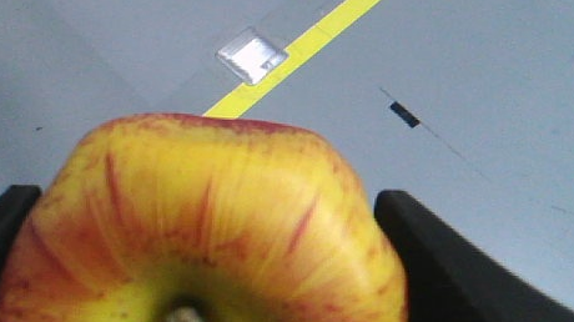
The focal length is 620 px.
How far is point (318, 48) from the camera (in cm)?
135.1
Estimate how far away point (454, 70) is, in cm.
129.9
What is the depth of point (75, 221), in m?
0.094
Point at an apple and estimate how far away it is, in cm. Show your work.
Location: (200, 257)
Opposite edges: (9, 255), (397, 255)
Size in the image = 397 - 9 = 388 px
Physical size ≈ 6.2 cm
Depth = focal length × physical size / size in the image = 620 × 6.2 / 388 = 9.9 cm
